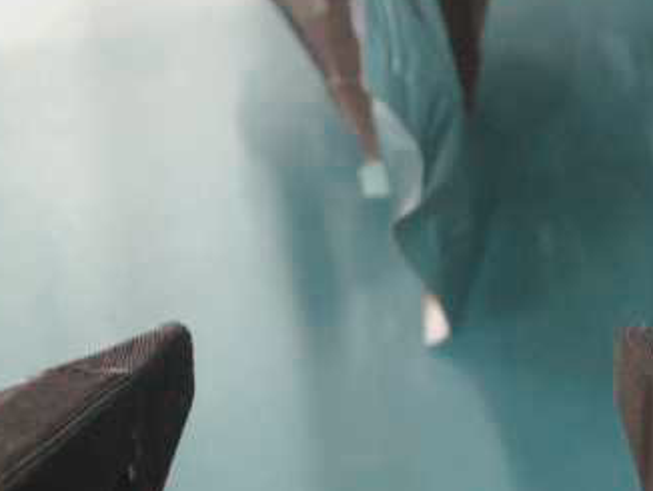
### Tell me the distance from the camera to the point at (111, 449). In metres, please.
0.128

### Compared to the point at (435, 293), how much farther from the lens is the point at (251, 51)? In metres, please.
0.087

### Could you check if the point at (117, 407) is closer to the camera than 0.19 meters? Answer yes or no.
Yes

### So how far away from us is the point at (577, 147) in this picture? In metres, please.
0.424

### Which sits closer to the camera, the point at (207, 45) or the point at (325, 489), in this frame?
point at (325, 489)

